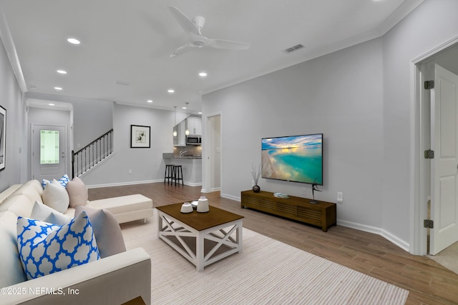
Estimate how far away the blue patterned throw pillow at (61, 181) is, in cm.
306.8
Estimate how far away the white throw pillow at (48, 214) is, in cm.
133.7
